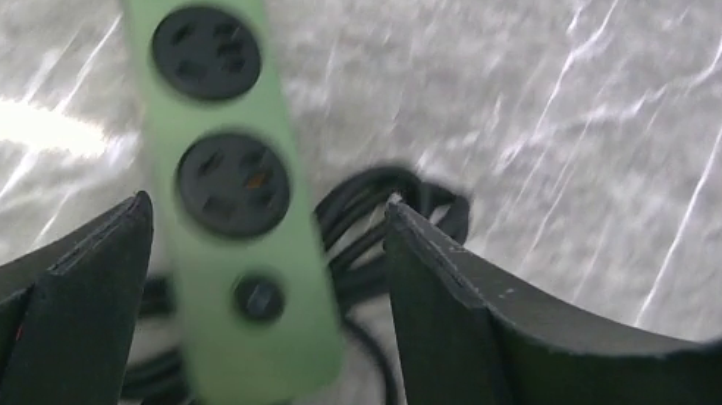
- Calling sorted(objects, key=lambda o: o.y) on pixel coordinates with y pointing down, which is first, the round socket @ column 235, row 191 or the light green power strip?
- the round socket
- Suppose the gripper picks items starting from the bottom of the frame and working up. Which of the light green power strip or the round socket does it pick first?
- the light green power strip
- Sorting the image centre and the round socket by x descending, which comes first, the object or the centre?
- the centre
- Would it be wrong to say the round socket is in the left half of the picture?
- no
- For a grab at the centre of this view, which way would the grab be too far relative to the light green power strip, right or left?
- right
